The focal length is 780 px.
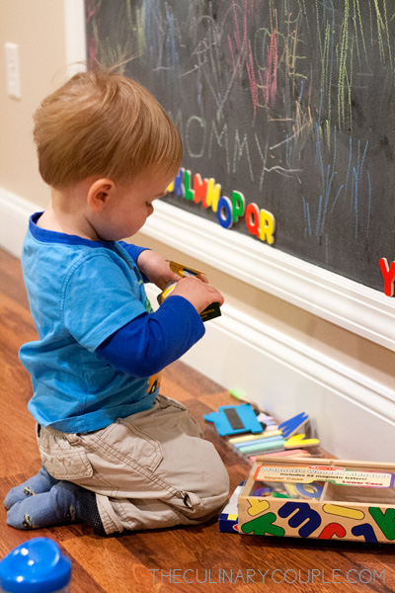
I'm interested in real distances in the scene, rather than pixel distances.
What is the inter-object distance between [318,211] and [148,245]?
59cm

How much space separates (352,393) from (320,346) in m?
0.11

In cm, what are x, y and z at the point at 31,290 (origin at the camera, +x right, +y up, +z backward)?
(-24, 1, -113)

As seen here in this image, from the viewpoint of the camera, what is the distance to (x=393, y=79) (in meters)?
1.16

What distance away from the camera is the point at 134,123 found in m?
1.02

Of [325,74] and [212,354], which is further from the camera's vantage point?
[212,354]

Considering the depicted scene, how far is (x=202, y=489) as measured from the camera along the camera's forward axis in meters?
1.18

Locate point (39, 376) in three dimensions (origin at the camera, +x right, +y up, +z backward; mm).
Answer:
(-235, -119, -1166)

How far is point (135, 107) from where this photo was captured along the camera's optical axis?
3.39ft

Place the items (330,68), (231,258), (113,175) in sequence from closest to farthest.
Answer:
(113,175) < (330,68) < (231,258)

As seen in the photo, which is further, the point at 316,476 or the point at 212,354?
the point at 212,354

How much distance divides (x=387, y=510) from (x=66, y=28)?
1473 millimetres

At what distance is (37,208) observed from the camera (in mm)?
2307

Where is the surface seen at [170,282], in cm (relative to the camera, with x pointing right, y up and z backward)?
(-4, 2, -125)

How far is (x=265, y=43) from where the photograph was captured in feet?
4.55

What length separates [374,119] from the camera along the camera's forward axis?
1.20m

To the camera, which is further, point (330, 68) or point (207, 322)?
point (207, 322)

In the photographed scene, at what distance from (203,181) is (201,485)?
0.69m

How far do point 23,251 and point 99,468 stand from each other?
0.34 metres

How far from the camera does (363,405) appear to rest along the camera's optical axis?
1315 mm

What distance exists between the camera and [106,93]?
1029 millimetres

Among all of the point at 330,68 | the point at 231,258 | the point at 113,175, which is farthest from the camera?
the point at 231,258

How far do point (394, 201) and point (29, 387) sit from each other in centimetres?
82
